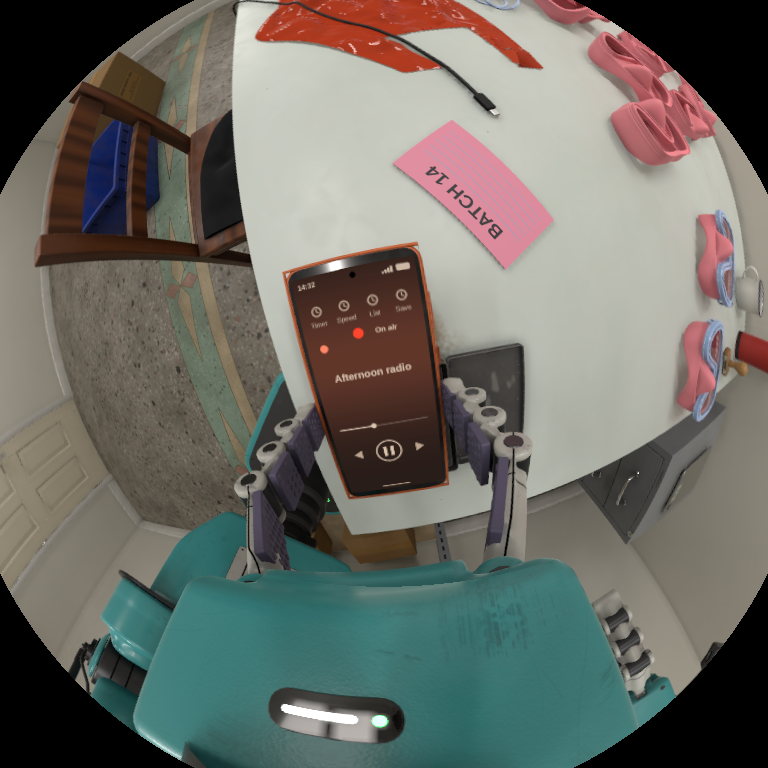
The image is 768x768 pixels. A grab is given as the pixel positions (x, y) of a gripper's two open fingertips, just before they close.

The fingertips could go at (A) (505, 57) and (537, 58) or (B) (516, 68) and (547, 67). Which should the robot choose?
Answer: A

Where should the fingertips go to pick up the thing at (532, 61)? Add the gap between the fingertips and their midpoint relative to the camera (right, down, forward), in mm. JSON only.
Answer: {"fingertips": [[510, 62], [534, 55]], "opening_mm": 57, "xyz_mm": [155, -363, 80]}

